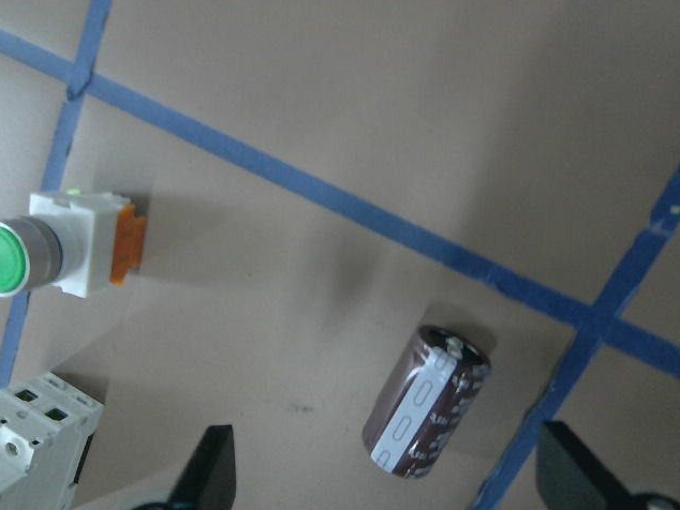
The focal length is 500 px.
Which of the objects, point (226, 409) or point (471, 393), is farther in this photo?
point (226, 409)

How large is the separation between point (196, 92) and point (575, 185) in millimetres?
156

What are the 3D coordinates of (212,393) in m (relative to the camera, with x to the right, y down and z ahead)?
(-0.060, 0.065, 0.233)

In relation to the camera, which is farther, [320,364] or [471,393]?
[320,364]

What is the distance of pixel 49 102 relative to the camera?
0.754 ft

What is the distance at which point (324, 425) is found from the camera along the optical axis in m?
0.222

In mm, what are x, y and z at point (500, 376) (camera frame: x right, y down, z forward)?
(64, 49, 199)

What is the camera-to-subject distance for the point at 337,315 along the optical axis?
21.2 centimetres

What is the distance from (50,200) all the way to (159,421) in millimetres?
117

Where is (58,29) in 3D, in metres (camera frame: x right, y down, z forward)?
(-0.126, -0.101, 0.223)

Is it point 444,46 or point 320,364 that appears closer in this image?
point 444,46

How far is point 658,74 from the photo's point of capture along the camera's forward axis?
169 mm

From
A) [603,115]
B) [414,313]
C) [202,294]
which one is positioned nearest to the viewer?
[603,115]

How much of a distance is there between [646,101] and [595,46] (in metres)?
0.026

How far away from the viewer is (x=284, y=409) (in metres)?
0.225

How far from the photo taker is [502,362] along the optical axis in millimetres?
198

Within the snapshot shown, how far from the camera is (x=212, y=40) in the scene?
8.10 inches

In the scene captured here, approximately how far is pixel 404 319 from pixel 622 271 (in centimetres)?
8.3

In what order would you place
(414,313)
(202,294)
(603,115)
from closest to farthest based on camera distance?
1. (603,115)
2. (414,313)
3. (202,294)

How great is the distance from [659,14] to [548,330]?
11.7 centimetres

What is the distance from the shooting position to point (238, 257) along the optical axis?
21.9cm

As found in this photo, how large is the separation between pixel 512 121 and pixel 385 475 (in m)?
0.157

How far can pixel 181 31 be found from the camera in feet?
0.684
